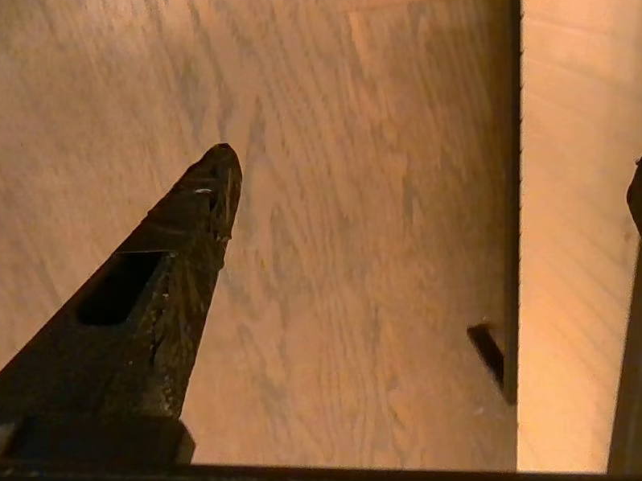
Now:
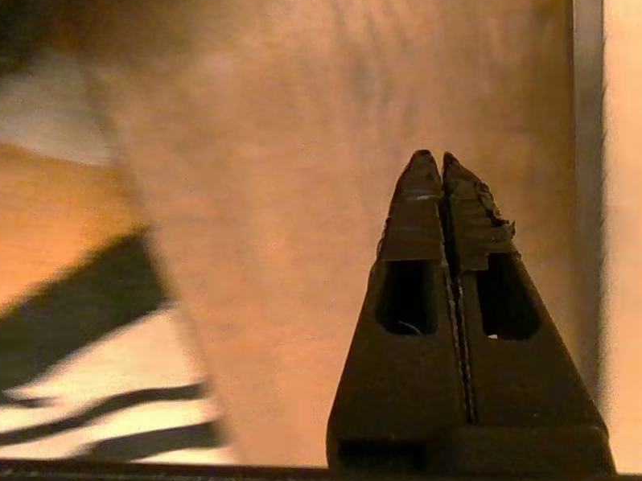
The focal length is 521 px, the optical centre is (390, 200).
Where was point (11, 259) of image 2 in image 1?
out of view
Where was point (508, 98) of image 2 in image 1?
[379, 111]
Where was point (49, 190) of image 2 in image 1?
out of view
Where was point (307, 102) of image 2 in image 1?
[122, 119]
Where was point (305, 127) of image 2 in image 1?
[122, 150]
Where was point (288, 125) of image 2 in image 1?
[99, 148]
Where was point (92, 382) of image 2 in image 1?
out of view
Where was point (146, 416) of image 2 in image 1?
out of view
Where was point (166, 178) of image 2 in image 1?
out of view
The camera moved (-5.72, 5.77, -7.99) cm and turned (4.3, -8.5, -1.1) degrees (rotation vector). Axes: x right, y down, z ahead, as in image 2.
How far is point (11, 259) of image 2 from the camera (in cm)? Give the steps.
Match in image 1: out of view, so can't triangulate
Estimated depth: about 48.7 cm
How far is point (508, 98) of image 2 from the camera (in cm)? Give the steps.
Match in image 1: (379, 111)
Lens distortion: small
Corrected for the turn = (379, 111) rotated by (-4.3, 8.5, 1.1) degrees = (458, 151)
Parallax in y = 151 - 98 = 53 px
Pixels from centre = 151 - 200 = -49 px
Depth = (focal length * move down - pixels from centre * move ahead) / parallax = (521 * 5.77 - (-49) * (-7.99)) / 53 = (3006.17 - 391.51) / 53 = 2614.66 / 53 = 49.3 cm
